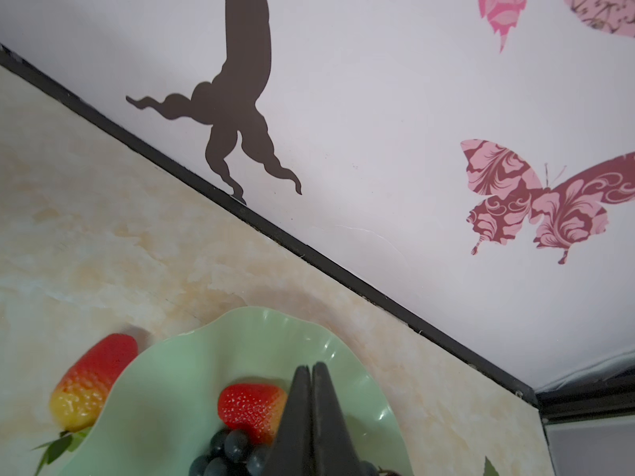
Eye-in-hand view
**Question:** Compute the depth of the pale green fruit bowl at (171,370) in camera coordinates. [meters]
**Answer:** 0.185 meters

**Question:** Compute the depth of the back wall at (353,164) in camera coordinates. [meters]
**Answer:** 0.318 meters

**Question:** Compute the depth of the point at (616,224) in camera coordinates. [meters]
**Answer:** 0.280 meters

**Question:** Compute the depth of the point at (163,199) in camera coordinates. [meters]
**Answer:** 0.308 meters

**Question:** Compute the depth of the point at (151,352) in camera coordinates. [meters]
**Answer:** 0.178 meters

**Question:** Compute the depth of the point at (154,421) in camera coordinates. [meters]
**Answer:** 0.179 meters

